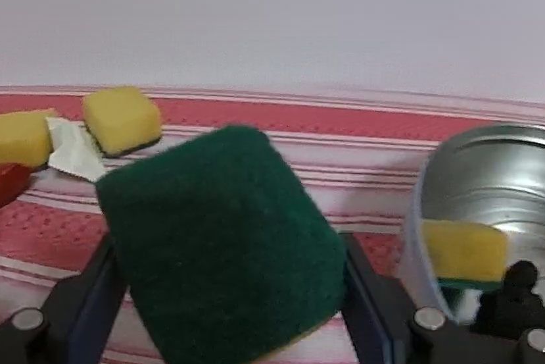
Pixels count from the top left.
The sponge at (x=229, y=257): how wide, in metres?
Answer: 0.052 metres
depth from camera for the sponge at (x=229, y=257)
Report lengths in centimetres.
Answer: 9.6 centimetres
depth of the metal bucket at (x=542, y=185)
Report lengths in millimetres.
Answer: 249 millimetres
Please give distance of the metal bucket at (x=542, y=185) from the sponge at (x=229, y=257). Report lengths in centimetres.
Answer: 29.5 centimetres
